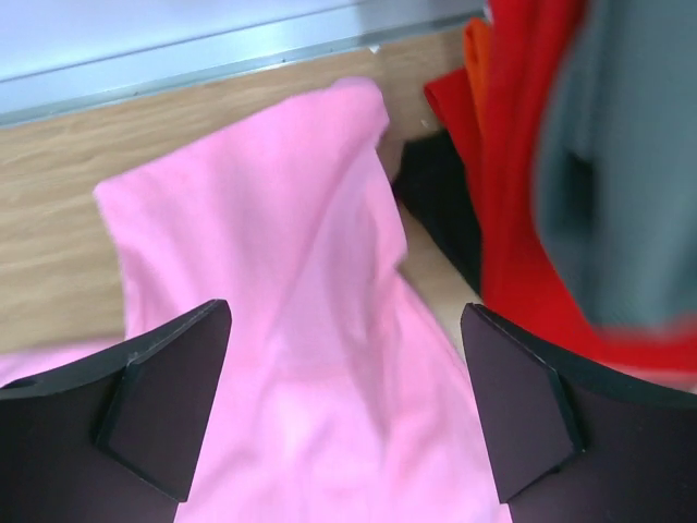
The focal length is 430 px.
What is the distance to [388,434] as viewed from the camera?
264 mm

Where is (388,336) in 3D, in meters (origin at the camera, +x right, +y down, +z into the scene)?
(0.024, 0.047, 0.265)

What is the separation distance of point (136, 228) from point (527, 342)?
246mm

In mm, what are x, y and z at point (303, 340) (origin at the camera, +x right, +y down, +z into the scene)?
(-29, 49, 266)

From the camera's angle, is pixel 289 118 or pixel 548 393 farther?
pixel 289 118

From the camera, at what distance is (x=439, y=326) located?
26.6 cm

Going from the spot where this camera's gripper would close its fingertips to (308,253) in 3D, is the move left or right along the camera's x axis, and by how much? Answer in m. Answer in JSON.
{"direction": "left", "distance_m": 0.023}

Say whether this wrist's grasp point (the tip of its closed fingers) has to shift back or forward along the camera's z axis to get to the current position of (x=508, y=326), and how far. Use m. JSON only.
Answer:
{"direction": "back", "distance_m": 0.032}

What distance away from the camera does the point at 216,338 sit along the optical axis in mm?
136

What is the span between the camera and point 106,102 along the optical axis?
27.5cm

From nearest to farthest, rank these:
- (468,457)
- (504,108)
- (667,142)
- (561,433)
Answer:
1. (561,433)
2. (667,142)
3. (504,108)
4. (468,457)

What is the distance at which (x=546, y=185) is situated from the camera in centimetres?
13.0

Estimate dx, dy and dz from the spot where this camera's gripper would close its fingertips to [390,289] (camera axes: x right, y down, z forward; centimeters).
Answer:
(2.8, 0.0, 11.7)

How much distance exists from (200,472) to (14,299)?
0.532 feet

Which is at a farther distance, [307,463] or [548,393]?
[307,463]

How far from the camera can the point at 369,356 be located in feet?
0.871

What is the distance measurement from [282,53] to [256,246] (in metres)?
0.127

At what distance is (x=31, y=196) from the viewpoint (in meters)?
0.272

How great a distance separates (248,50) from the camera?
27.4 centimetres

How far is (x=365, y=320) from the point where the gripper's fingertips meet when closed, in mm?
119

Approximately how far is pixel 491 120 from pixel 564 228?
0.062m

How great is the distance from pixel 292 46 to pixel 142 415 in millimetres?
255

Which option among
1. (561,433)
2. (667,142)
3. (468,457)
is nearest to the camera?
(561,433)

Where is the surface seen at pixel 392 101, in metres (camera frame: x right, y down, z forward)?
(0.027, -0.102, 0.273)

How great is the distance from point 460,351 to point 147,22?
27.7 centimetres

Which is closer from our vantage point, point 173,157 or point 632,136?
point 632,136

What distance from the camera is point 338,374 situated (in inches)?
10.42
